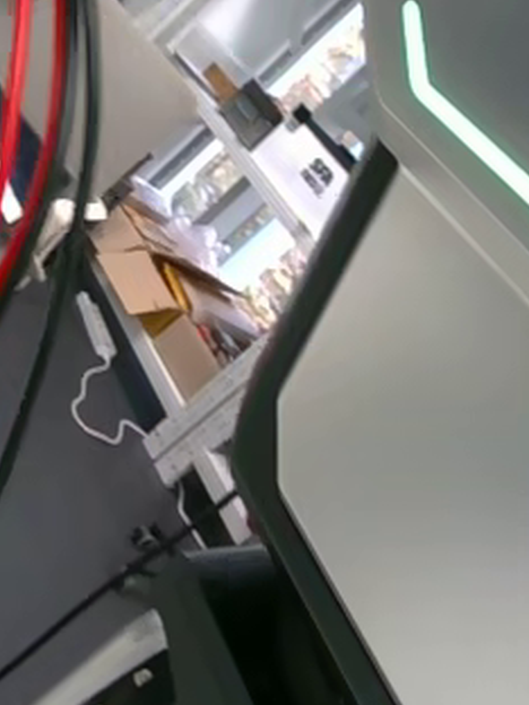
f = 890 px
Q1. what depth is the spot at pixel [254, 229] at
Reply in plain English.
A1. Estimated at 3.44 metres.

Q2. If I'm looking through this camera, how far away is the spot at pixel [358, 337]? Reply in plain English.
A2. Roughly 0.22 metres.

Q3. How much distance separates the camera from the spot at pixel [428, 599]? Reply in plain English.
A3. Its depth is about 0.20 metres.

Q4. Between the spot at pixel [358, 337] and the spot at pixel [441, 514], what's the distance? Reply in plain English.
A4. Looks like 0.05 metres.

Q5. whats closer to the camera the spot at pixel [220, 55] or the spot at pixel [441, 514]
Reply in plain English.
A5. The spot at pixel [441, 514], by the look of it.

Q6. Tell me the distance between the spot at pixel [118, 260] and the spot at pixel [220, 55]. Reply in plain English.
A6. roughly 0.88 metres

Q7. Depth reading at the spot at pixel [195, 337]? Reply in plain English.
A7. Looks like 3.23 metres.

